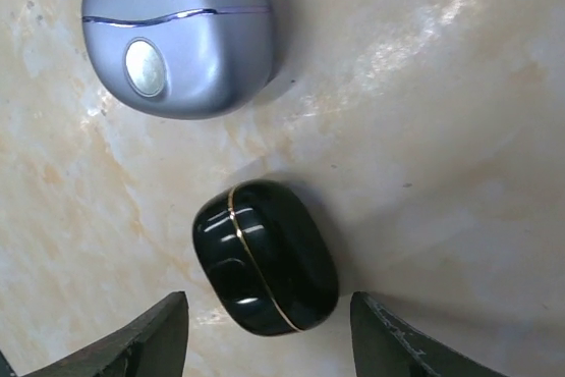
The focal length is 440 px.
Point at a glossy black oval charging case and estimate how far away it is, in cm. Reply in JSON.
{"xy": [264, 257], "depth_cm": 13.6}
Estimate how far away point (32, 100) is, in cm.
20.6
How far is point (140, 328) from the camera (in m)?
0.106
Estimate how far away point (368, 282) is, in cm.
14.7
